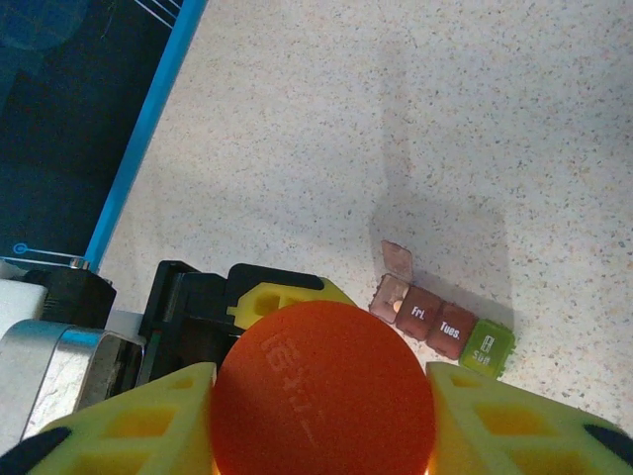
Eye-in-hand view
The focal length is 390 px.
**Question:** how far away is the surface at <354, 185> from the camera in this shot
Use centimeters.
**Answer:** Close to 39.9 centimeters.

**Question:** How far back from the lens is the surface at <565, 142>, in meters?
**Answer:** Approximately 0.303 meters.

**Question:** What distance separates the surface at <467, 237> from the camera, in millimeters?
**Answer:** Roughly 329 millimeters.

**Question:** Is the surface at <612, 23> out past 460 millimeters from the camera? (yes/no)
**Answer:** No

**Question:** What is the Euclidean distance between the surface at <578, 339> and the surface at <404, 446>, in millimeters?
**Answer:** roughly 262 millimeters

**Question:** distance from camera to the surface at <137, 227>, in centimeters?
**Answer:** I'd estimate 58.8 centimeters.

